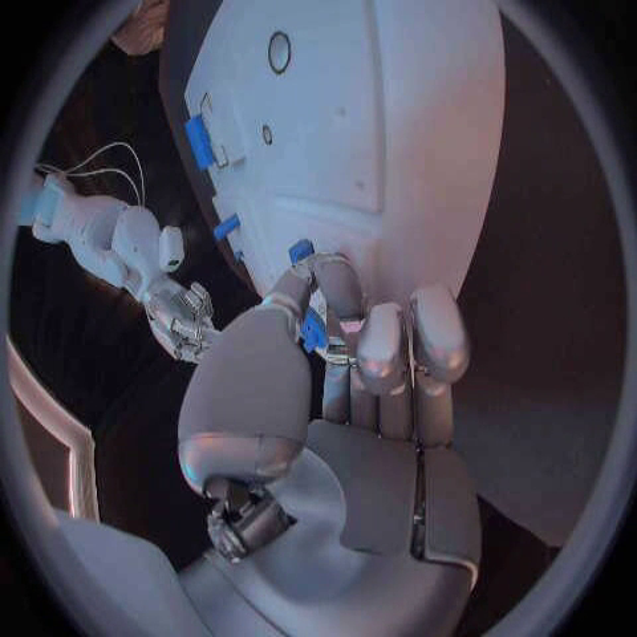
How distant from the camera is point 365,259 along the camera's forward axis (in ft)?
0.36

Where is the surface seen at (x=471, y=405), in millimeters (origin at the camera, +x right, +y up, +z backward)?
(125, -58, -110)

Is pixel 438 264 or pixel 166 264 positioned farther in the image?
pixel 166 264

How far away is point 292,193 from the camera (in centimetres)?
12.1

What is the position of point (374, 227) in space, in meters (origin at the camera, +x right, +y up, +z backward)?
(0.030, 0.040, -0.092)

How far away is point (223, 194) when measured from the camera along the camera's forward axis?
0.745ft

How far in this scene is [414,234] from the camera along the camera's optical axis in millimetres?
78

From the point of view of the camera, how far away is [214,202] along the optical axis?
10.56 inches

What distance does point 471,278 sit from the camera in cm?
6.7

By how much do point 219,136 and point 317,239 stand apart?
14.6 cm

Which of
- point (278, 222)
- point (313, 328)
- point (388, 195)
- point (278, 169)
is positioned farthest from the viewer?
point (313, 328)

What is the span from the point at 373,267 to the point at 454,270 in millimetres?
49

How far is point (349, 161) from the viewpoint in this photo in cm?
7.7

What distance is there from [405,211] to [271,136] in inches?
3.92

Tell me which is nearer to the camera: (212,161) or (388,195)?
(388,195)

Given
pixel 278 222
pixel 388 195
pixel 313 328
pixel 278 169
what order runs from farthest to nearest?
pixel 313 328 → pixel 278 222 → pixel 278 169 → pixel 388 195

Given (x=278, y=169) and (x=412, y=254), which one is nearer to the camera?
(x=412, y=254)

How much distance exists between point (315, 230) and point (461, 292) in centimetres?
10.0

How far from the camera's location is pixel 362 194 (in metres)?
0.08

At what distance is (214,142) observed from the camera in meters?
0.15

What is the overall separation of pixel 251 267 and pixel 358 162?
0.885ft

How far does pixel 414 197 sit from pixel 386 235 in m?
0.03

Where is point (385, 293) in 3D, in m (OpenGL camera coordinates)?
(0.043, 0.012, -0.114)
